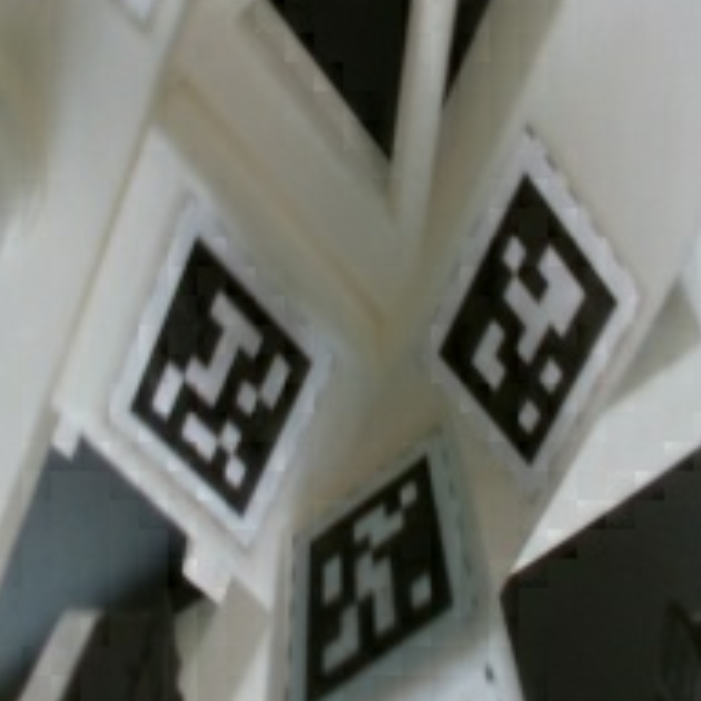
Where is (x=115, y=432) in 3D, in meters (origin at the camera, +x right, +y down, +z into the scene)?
(-0.037, 0.007, 0.094)

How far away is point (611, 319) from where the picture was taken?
92 millimetres

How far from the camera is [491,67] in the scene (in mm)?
97

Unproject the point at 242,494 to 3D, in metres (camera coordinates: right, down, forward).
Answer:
(-0.018, 0.014, 0.098)

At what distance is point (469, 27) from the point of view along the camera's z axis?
166 mm

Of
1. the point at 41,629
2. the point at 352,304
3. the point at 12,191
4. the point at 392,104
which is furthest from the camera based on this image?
the point at 41,629

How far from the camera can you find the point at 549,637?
0.747 feet

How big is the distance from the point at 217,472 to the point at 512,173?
0.179ft

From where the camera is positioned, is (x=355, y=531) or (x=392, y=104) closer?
(x=355, y=531)

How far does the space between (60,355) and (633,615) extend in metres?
0.216

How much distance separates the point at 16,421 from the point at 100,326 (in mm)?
17

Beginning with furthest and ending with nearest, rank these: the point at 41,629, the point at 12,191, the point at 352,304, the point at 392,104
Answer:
the point at 41,629
the point at 392,104
the point at 352,304
the point at 12,191

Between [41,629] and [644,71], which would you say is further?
[41,629]

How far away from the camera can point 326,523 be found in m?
0.094

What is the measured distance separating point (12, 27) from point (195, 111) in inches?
0.93

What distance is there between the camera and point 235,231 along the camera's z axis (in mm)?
87

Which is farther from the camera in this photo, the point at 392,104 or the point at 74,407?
the point at 392,104

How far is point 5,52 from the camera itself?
79 mm

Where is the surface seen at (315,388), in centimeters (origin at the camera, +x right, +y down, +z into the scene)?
(-0.6, 0.3, 9.4)

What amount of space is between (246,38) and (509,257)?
0.045m

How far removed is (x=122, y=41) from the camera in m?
0.079

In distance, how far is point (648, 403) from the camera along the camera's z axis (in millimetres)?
178
